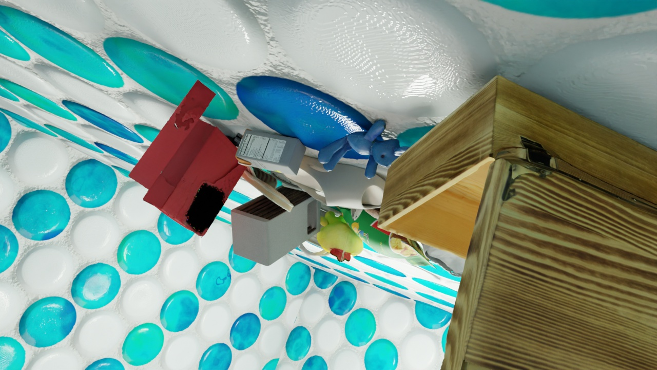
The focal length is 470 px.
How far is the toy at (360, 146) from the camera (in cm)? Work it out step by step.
Edge pixels: (317, 158), (408, 147)
Physical size ≈ 14.1 cm
Size in pixels = √((408 - 317)² + (158 - 147)²) = 92 px
Depth = focal length × physical size / size in pixels = 470 × 14.1 / 92 = 72.0 cm
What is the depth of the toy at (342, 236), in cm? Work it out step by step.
Edge pixels: (324, 213), (358, 254)
Physical size ≈ 14.9 cm
Size in pixels = √((358 - 324)² + (254 - 213)²) = 53 px
Depth = focal length × physical size / size in pixels = 470 × 14.9 / 53 = 132.1 cm
